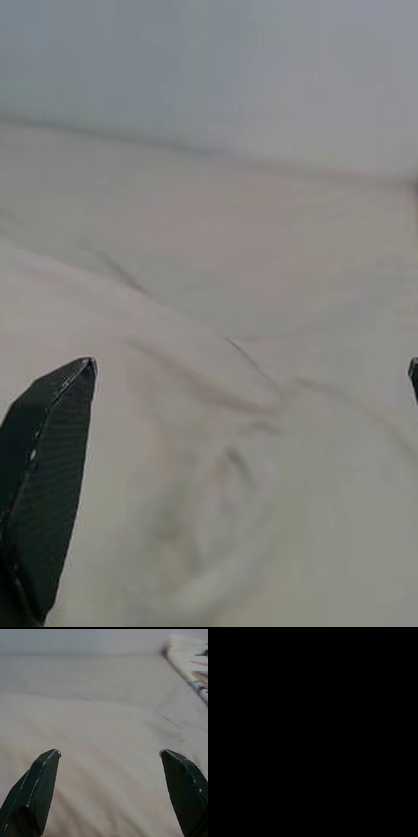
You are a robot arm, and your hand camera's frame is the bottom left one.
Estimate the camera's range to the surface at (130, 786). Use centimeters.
The depth is 29.7 centimeters.

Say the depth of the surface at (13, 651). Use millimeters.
It's about 827 millimeters away.

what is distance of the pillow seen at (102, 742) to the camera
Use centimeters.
It's 33.7 centimeters away.

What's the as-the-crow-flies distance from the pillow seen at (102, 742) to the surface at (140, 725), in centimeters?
Looks like 11.3 centimeters.

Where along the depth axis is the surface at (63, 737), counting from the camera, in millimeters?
It's roughly 325 millimeters from the lens.

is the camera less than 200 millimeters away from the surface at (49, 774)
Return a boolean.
True

